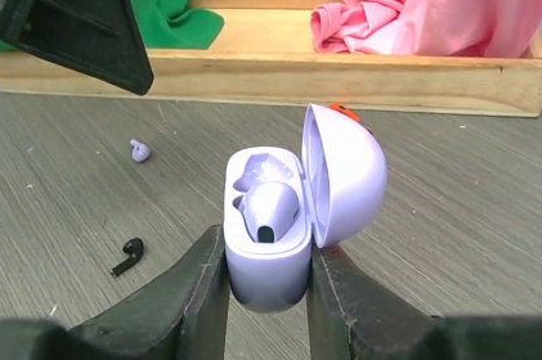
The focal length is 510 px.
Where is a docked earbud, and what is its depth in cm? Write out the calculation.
Pixel: (269, 207)
Edge pixels: (241, 212), (298, 212)
Size in the image = 298 - 241 = 57 px
Actual size ≈ 1.3 cm
Distance from the camera = focal length × actual size / size in the image = 510 × 1.3 / 57 = 11.6 cm
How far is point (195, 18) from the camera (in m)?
0.644
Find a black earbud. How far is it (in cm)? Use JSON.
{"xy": [134, 248], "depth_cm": 36.6}
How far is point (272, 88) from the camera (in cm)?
49.3
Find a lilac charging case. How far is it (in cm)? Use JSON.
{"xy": [337, 181], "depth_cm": 10.8}
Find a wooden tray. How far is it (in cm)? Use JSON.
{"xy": [260, 62], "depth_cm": 47.6}
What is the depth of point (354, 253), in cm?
35.6
